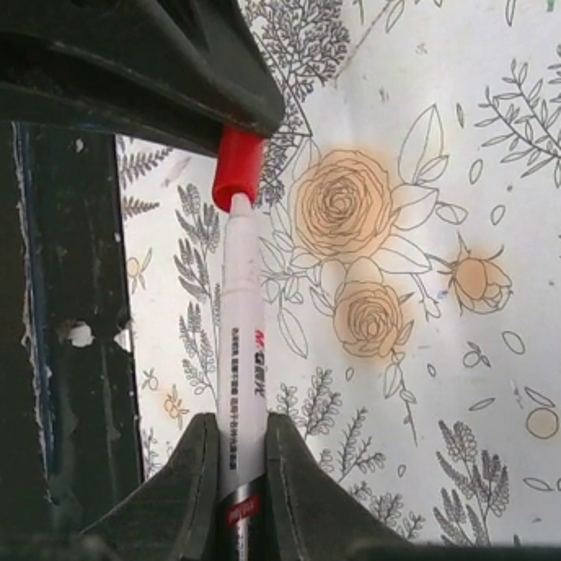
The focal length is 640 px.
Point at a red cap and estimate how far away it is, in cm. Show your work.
Location: (240, 160)
Opposite edges: (217, 167), (259, 174)
Size in the image = √((259 - 217)² + (174 - 167)²) = 43 px
Physical size ≈ 1.1 cm
Depth = focal length · physical size / size in the image = 640 · 1.1 / 43 = 16.4 cm
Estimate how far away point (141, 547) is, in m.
0.077
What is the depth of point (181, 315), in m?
0.269
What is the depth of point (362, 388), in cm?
22.5
